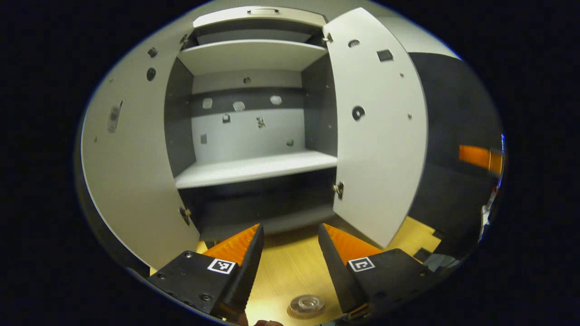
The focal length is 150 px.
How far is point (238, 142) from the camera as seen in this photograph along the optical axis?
55.8 centimetres

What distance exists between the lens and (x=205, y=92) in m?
0.452

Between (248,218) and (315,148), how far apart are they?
0.376m

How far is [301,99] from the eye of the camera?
1.905 feet

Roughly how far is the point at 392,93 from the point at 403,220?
0.274 meters

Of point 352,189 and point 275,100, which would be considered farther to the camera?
point 275,100

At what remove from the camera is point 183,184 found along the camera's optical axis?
10.70 inches

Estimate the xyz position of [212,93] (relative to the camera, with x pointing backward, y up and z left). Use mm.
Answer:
(-465, 336, 320)

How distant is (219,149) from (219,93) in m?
0.266

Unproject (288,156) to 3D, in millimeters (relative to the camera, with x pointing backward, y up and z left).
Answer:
(-492, 34, 6)

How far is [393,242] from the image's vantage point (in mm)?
330

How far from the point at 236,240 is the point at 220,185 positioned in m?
0.468

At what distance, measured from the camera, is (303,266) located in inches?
12.13

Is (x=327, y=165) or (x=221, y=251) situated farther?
(x=327, y=165)

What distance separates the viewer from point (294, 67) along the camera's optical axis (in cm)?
49.6

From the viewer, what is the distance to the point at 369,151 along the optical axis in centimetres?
28.0

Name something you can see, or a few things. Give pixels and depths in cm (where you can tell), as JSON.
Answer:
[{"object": "cabinet shelves", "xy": [253, 168], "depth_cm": 36.9}, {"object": "round coaster", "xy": [292, 312]}]

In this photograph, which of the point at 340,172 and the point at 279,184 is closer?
the point at 340,172
